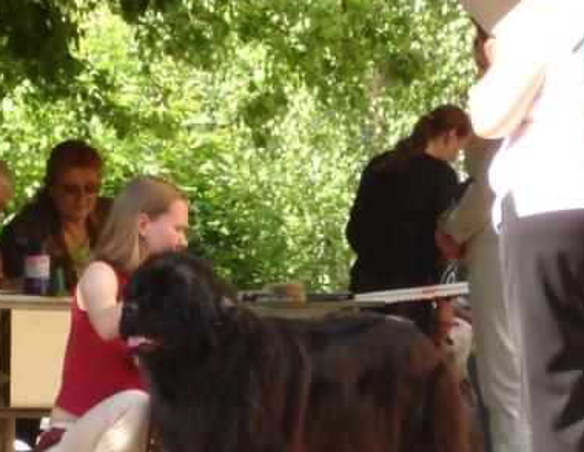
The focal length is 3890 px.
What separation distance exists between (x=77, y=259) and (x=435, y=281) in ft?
7.96

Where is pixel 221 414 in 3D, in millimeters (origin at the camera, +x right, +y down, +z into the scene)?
(-242, 641, 13245)

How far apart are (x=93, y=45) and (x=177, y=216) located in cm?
2792

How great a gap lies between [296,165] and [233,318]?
130 ft

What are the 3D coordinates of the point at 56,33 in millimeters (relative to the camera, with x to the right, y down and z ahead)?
(-1651, -1348, 27210)

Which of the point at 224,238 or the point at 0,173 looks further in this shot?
the point at 224,238

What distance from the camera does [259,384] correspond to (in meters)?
13.3

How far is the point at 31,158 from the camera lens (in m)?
40.3

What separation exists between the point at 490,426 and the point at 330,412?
4.55 meters

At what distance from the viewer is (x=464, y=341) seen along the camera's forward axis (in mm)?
22367

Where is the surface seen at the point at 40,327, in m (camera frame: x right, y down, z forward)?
(-1.19, 0.48, 18.33)

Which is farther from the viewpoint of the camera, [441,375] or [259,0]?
[259,0]

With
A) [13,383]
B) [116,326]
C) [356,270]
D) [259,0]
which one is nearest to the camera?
[116,326]

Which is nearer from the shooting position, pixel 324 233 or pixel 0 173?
pixel 0 173

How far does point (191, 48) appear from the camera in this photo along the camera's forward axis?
32.8 metres

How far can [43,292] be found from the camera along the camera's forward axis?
18.6 meters

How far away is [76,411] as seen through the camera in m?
14.5

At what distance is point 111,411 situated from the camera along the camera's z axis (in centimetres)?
1404

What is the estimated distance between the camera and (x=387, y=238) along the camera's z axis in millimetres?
21244

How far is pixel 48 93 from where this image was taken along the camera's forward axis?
28.7 metres

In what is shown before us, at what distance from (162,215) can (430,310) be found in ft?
22.8

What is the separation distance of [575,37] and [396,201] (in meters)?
11.2

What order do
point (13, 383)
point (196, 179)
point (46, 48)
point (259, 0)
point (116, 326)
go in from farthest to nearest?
1. point (196, 179)
2. point (259, 0)
3. point (46, 48)
4. point (13, 383)
5. point (116, 326)
